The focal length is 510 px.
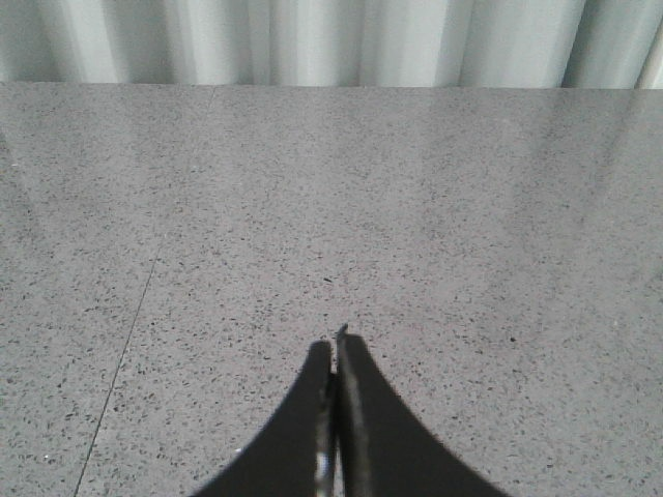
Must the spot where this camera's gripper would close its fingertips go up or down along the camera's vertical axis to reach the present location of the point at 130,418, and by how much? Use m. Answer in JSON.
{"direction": "down", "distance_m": 0.064}

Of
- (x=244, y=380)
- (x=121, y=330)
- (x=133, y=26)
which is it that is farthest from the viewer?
(x=133, y=26)

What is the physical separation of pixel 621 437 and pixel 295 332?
188 millimetres

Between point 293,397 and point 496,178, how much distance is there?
0.431m

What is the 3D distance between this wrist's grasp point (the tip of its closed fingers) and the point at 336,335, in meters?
0.204

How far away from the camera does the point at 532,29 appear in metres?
0.624

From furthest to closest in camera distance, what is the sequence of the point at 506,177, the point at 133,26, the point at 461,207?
the point at 133,26
the point at 506,177
the point at 461,207

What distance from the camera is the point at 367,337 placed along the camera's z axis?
0.320 meters

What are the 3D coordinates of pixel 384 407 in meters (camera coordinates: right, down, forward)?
(0.009, 0.028, 0.083)

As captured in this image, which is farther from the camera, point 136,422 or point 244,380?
point 244,380

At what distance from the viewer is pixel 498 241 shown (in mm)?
402

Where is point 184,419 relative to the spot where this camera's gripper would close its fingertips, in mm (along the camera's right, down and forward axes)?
(-79, 65, 155)

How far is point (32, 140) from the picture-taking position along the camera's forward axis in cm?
50.6

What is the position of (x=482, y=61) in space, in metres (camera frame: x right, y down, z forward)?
(0.198, -0.225, 0.660)

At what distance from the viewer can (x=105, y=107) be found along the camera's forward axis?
22.51 inches

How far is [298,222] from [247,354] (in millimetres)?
138

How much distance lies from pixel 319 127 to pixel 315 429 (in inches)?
19.46

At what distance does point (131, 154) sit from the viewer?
19.30 inches

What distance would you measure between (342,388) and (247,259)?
29.1cm

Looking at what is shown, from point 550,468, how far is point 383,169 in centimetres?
29.6

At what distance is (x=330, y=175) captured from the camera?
473 mm

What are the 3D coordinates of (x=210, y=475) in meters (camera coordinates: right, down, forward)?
(-0.057, 0.116, 0.249)

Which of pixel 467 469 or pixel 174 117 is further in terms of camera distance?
pixel 174 117

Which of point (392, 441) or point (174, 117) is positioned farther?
point (174, 117)

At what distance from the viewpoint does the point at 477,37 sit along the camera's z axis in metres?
0.644

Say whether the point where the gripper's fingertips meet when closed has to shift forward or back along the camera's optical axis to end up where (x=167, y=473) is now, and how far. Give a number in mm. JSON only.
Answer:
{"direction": "forward", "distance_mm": 132}

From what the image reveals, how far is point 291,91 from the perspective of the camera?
0.626 metres
